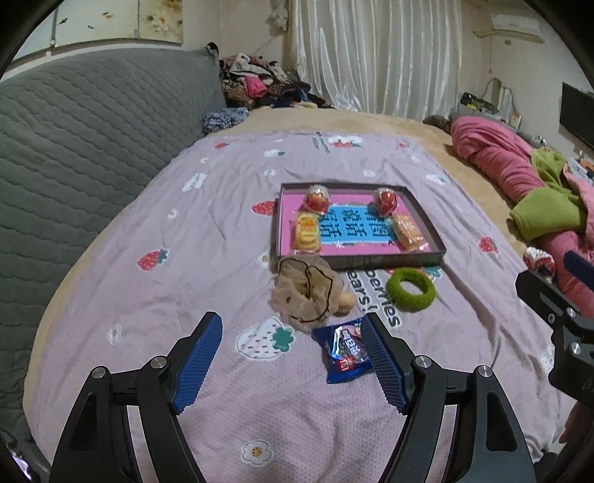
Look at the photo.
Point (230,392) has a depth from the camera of 22.4 cm.
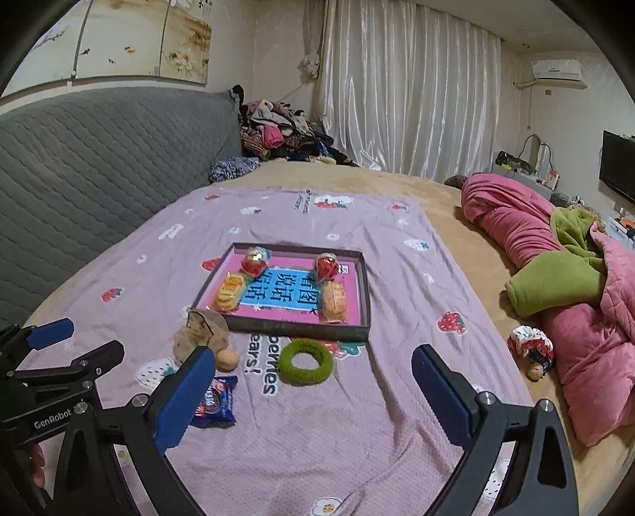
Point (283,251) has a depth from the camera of 56.5 cm.
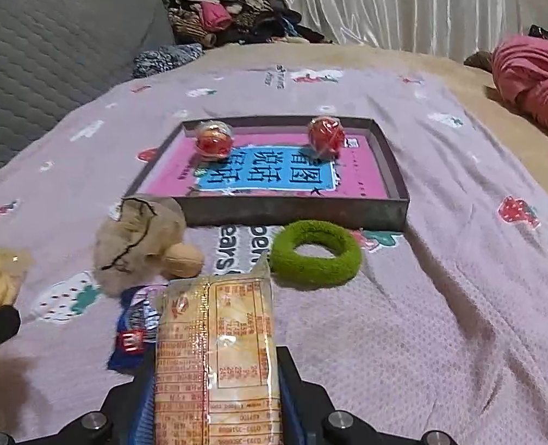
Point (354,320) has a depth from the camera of 22.7 cm.
